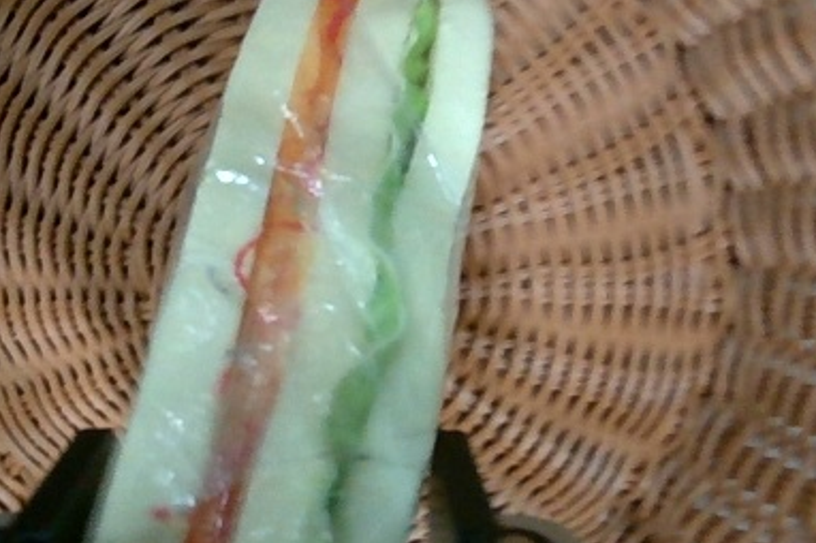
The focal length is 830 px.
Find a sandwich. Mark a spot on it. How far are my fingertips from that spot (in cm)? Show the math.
Where the fingertips would meet: at (277, 464), depth ≈ 16.3 cm
Sandwich: at (317, 319), depth ≈ 13.6 cm
Ahead = object depth - fingertip depth = 13.6 - 16.3 = -2.7 cm
Right of the fingertips ≈ 0.9 cm
Down from the fingertips ≈ -3.3 cm
Straight-line distance = √(ahead² + right² + down²) = √((-2.7)² + 0.9² + (-3.3)²) = 4.4 cm
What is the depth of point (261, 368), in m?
0.13
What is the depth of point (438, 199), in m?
0.15
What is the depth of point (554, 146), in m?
0.20
